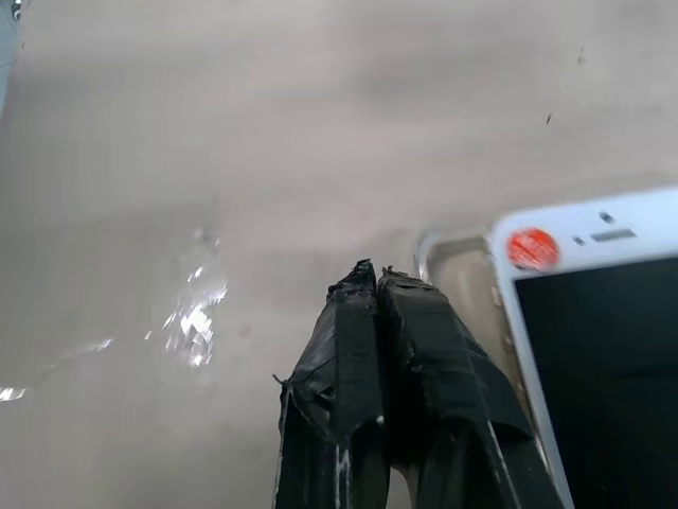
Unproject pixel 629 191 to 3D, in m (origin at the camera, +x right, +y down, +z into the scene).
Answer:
(0.081, -0.017, 0.113)

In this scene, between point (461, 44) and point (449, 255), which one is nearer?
point (449, 255)

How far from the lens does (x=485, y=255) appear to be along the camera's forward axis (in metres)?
0.110

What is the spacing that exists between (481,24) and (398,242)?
0.272 ft

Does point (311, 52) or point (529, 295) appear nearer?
point (529, 295)

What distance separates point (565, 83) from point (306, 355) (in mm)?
118

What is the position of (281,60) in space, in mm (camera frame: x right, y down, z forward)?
(-17, -63, 137)

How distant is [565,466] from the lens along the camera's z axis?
0.086 m

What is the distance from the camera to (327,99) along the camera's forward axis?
13.1 cm

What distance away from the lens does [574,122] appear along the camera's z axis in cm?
12.2

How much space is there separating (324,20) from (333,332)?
0.118 m

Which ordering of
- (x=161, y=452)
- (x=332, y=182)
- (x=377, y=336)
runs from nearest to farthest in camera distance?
(x=377, y=336)
(x=161, y=452)
(x=332, y=182)

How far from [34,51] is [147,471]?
0.480 ft

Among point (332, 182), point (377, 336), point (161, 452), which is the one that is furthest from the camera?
point (332, 182)

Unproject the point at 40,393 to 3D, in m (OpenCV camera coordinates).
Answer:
(-0.074, 0.035, 0.104)

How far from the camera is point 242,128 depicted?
12.9 cm

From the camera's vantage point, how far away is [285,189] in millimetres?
121

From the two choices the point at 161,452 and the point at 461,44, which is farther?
the point at 461,44

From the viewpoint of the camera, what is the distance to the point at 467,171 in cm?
11.9

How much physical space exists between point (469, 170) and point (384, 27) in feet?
0.197

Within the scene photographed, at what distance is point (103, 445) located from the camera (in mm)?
98

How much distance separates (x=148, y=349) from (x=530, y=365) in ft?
0.305

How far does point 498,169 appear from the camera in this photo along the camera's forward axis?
0.389 ft
